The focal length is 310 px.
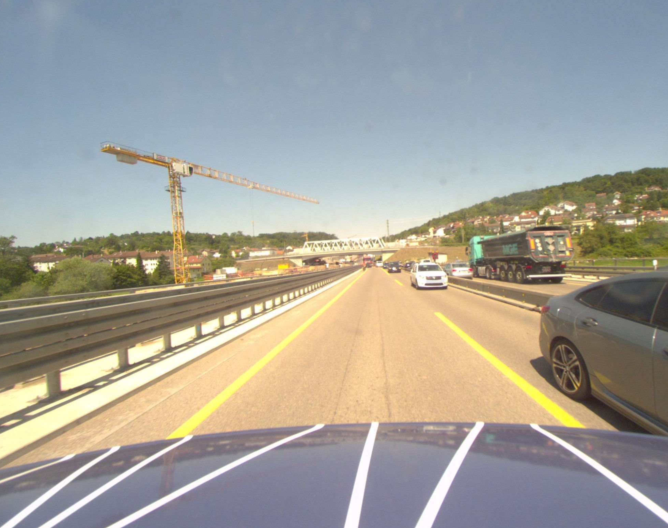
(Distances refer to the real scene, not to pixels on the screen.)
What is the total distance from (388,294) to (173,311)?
1171 centimetres

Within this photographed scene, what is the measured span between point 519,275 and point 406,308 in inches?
421

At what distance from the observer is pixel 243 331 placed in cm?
830

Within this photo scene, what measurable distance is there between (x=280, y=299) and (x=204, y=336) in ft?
16.8

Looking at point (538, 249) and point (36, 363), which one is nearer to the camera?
point (36, 363)

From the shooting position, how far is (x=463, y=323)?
7821 mm

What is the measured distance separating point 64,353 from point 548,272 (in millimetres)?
19463

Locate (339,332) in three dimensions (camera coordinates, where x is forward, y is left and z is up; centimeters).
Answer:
(768, -20, -170)

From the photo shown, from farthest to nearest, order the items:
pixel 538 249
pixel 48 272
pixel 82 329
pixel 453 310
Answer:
pixel 48 272
pixel 538 249
pixel 453 310
pixel 82 329

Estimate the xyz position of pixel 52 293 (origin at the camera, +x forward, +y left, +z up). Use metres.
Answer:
(78.17, 61.26, -6.63)

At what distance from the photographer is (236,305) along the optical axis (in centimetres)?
845

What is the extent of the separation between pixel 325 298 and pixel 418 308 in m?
6.10

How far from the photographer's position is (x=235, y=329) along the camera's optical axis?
855 centimetres

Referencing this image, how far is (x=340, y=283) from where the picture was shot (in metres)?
26.2

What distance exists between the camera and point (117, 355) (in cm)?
475

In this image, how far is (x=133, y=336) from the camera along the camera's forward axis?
5.07 metres

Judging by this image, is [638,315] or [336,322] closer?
[638,315]

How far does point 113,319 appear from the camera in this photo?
15.5ft

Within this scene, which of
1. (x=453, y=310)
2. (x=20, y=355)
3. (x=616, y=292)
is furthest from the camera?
(x=453, y=310)

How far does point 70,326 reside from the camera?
421 cm

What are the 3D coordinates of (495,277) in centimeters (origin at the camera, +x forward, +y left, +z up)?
(2131, -1196, -98)

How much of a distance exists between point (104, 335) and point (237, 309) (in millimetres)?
4043

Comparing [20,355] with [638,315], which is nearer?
[638,315]
